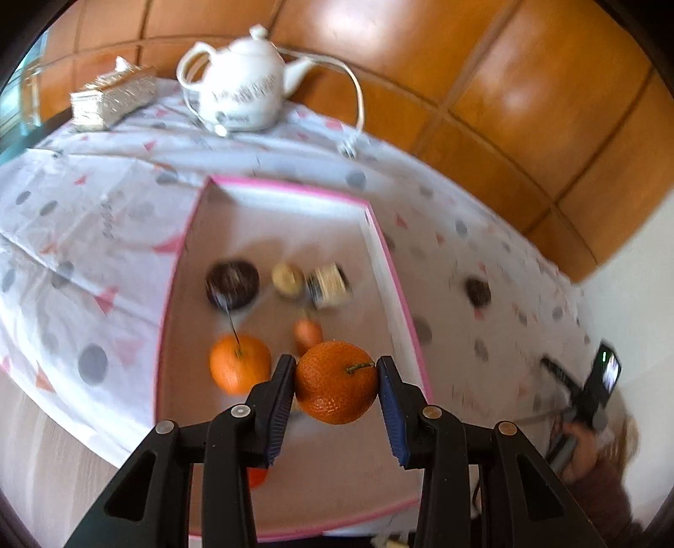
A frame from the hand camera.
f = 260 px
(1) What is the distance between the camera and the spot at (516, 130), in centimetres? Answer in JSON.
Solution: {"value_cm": 36.5}
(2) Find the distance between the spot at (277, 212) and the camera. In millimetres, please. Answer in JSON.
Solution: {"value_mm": 266}
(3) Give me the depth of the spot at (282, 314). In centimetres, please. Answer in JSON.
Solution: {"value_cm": 20.4}
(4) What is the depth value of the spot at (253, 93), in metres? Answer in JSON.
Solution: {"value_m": 0.293}
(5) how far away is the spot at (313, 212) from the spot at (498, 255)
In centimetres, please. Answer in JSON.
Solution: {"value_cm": 39.6}
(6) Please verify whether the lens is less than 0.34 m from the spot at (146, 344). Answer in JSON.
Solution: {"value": true}
